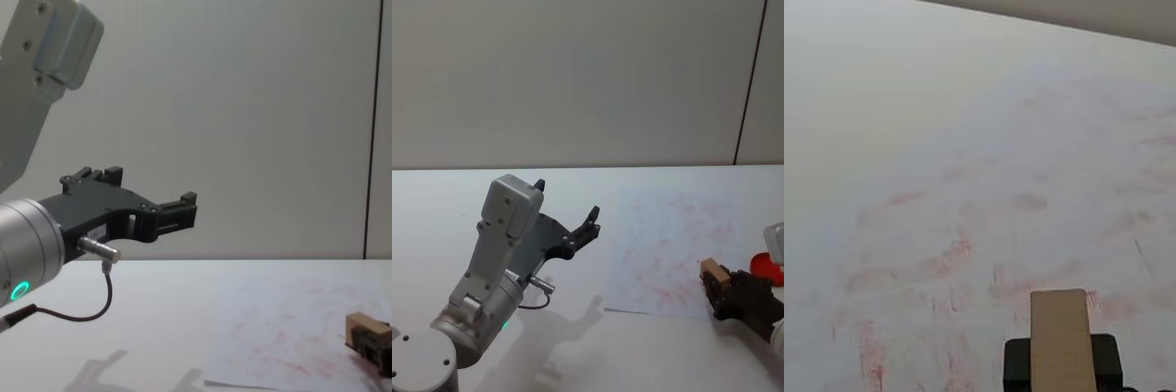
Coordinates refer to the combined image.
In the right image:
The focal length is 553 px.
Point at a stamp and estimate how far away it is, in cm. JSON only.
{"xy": [1061, 368], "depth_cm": 15.6}
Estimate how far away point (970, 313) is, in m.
0.223
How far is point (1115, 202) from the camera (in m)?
0.279
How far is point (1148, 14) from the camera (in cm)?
42.1
